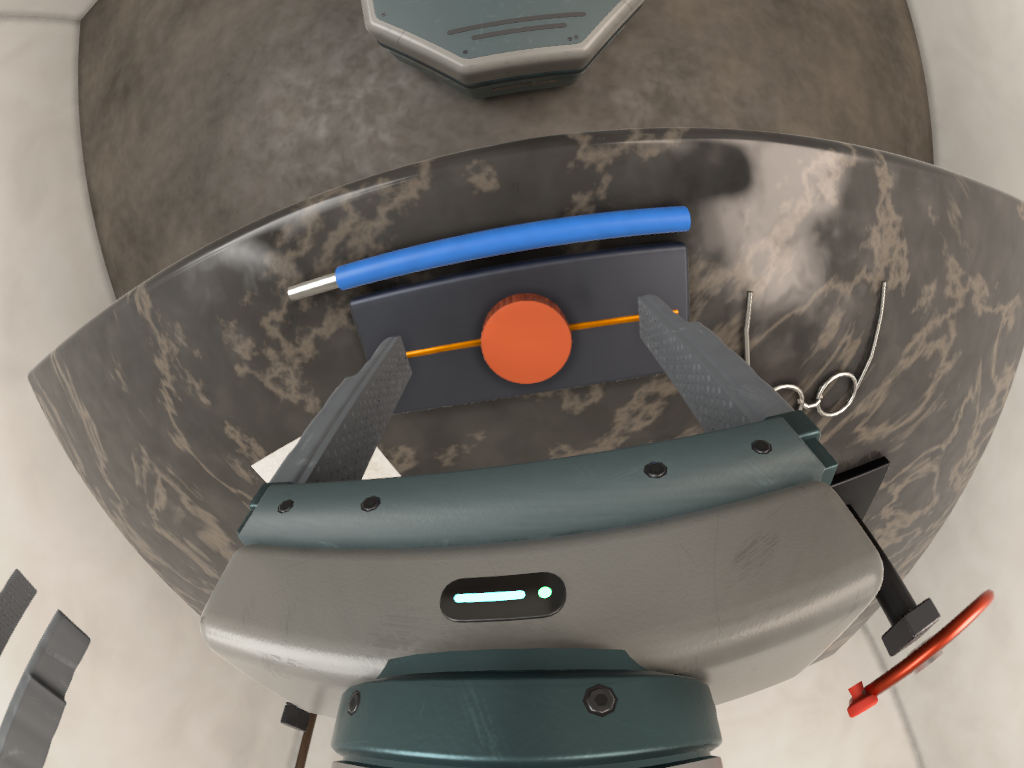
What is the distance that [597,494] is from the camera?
0.068 metres

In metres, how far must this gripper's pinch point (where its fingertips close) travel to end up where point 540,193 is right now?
0.088

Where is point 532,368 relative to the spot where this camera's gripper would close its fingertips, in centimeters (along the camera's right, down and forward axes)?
(0.8, 1.7, 3.0)

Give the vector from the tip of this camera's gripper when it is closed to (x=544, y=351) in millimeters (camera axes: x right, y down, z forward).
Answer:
(15, 7, 25)

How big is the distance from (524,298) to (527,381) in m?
0.052

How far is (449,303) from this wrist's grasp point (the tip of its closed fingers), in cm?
5.6

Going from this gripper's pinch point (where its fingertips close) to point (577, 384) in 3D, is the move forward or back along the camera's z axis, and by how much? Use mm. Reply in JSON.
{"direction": "forward", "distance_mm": 54}

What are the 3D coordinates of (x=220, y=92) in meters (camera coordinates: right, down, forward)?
(-0.838, -0.838, 0.669)

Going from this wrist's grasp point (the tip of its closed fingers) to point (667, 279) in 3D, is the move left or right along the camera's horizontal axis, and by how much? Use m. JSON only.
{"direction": "right", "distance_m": 0.092}

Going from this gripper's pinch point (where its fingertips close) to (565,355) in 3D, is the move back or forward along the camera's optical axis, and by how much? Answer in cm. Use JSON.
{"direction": "forward", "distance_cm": 2.6}

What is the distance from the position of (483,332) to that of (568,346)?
5.1 cm

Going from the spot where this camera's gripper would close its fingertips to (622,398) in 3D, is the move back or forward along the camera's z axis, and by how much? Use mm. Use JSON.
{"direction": "forward", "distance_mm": 72}

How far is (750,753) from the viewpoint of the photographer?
0.948 metres

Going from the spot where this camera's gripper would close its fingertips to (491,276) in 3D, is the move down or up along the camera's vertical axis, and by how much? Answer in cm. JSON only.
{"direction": "up", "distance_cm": 3.8}

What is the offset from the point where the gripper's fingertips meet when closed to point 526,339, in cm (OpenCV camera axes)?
(0.4, 0.0, 2.1)

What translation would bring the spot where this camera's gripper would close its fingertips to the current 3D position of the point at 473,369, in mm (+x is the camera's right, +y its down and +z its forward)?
(-30, 17, 49)

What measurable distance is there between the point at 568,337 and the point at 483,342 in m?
0.050

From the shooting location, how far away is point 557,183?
20.9 centimetres

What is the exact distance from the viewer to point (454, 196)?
0.213 meters

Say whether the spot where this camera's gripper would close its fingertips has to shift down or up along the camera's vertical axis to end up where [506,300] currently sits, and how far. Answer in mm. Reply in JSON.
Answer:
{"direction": "up", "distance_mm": 23}
